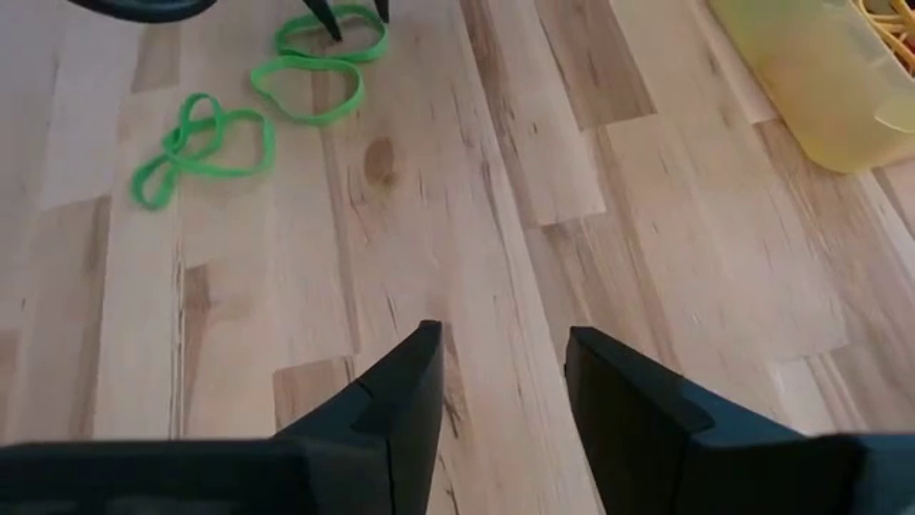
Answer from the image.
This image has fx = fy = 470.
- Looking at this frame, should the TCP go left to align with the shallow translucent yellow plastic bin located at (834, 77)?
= No.
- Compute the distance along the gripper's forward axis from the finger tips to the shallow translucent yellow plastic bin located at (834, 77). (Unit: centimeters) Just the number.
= 12.0
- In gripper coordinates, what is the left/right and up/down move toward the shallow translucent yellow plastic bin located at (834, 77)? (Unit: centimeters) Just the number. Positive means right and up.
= (14.9, 6.0)
